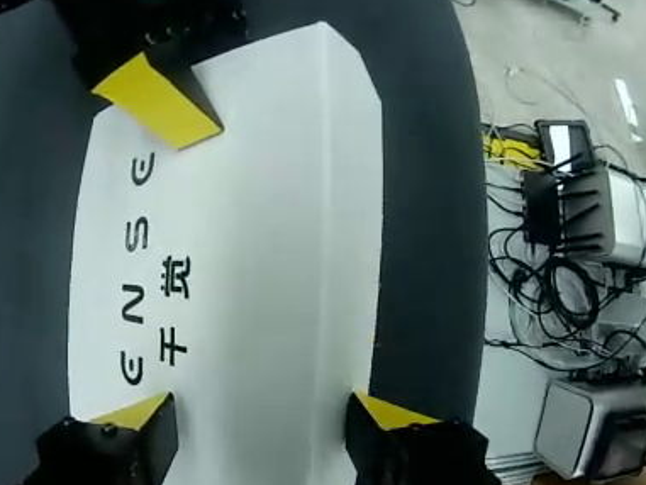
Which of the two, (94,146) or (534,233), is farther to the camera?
(534,233)

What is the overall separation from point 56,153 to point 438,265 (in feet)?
0.881

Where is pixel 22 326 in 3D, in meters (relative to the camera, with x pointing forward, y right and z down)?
(0.185, -0.214, 0.058)

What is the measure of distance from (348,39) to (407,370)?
211mm

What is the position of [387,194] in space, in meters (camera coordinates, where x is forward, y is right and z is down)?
(0.200, 0.037, -0.027)

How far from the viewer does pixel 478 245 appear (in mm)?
197

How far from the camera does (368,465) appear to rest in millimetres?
87

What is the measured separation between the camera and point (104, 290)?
0.131 m

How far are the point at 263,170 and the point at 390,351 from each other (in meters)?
0.128

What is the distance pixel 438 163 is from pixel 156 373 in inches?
7.23

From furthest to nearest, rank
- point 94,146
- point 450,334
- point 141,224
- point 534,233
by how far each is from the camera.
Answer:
point 534,233 → point 450,334 → point 94,146 → point 141,224

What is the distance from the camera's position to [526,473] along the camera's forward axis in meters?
0.845

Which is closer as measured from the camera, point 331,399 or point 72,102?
point 331,399

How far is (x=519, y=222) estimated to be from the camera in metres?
0.871

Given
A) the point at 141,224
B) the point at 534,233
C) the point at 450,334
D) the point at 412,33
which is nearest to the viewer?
the point at 141,224

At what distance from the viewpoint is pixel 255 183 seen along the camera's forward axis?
0.106 meters

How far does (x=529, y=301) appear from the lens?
835 millimetres

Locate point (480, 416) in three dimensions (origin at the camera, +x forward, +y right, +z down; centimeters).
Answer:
(81.4, 44.4, 44.7)

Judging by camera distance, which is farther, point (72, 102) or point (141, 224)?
point (72, 102)

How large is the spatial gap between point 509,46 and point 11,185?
1.481 m

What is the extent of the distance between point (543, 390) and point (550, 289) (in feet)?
0.941

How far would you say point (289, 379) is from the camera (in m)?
0.095

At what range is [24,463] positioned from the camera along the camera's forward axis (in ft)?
0.554
